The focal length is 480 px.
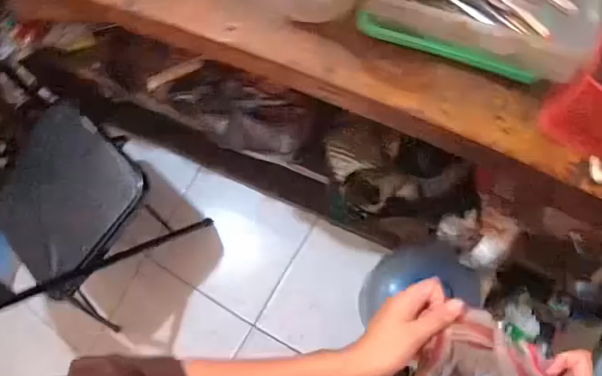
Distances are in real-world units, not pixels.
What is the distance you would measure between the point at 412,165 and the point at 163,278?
3.183ft

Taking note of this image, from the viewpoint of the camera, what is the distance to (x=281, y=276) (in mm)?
1461

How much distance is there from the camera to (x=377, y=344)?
1.327 feet

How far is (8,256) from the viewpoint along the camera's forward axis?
143.6 centimetres

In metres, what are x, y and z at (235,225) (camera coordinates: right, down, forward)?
(-0.207, 0.119, 1.521)

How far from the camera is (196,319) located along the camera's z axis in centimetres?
146.5

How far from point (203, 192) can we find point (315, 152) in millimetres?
675

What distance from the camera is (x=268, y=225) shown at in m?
1.477

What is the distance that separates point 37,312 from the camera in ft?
4.998

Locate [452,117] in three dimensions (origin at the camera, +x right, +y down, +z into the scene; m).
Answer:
(0.181, -0.084, 0.551)

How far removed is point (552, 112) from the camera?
535mm

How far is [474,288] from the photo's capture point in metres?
1.109

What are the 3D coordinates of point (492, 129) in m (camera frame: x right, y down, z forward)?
(0.230, -0.069, 0.544)

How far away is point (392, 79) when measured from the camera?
0.564 m
